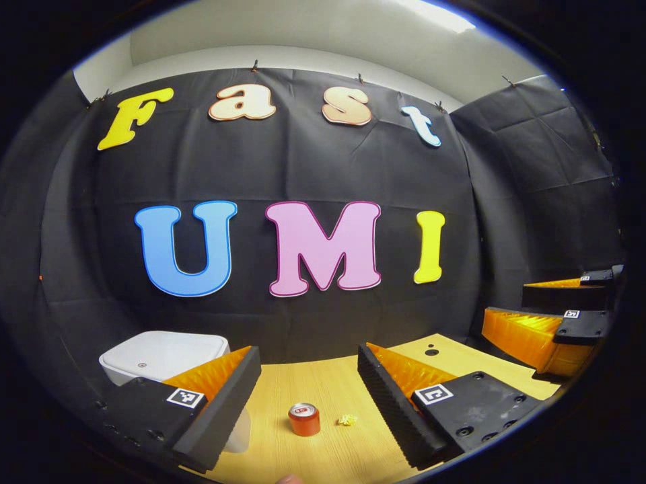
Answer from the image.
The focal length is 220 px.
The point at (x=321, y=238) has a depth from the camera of 63.1 cm.
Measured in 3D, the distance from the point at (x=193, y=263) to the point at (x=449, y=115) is 140.8 cm.
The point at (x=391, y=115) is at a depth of 72.8 cm.
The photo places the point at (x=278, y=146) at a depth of 61.5 cm.
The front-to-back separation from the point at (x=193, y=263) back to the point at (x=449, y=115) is 28.5 cm.
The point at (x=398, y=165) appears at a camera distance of 71.0 cm.
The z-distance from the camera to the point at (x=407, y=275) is 71.4 cm.
